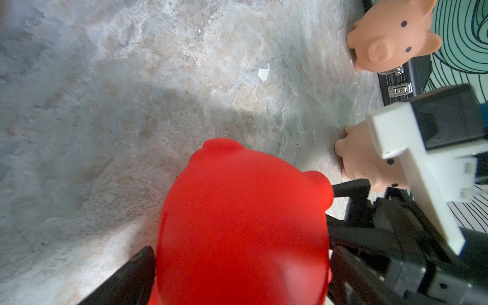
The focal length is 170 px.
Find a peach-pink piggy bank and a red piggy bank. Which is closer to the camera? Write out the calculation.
Peach-pink piggy bank: pixel (392, 36), depth ≈ 26.5 cm
Red piggy bank: pixel (243, 249), depth ≈ 7.8 cm
Compare the depths: 7.8 < 26.5
Closer to the camera: red piggy bank
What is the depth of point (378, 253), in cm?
10.6
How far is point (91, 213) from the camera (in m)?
0.11
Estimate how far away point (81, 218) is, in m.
0.11
